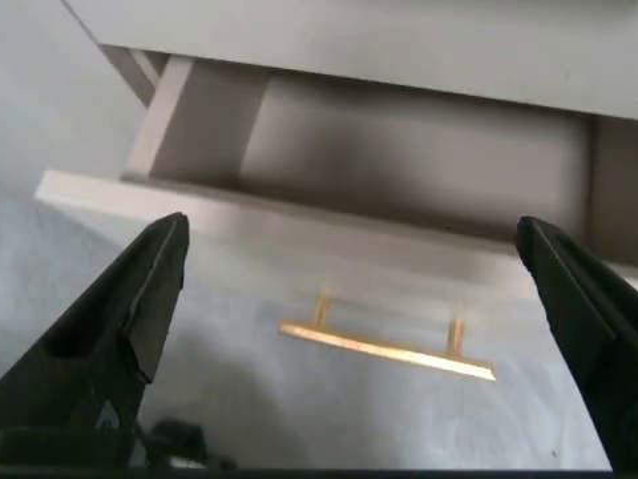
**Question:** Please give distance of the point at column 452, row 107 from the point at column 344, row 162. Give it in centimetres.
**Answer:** About 11.9 centimetres

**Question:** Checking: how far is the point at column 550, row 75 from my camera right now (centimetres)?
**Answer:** About 18.9 centimetres

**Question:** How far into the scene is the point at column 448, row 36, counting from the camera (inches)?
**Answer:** About 7.1 inches

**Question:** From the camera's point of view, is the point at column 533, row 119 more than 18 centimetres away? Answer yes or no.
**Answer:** Yes

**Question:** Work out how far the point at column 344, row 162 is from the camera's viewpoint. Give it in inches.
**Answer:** About 16.7 inches

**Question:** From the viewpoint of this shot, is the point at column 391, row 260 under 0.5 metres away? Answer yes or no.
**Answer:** Yes

